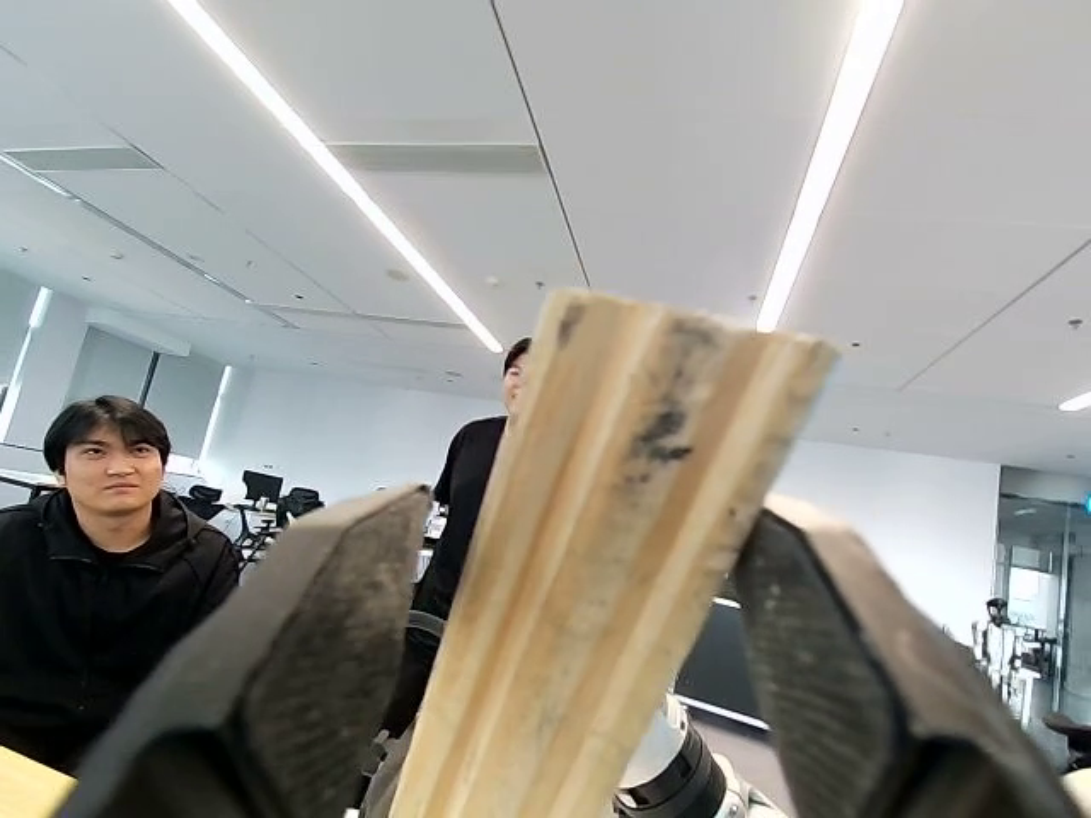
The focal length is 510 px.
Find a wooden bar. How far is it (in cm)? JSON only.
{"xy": [653, 430], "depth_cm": 7.4}
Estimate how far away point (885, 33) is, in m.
1.383
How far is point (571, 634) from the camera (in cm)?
8.5
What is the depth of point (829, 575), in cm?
6.5
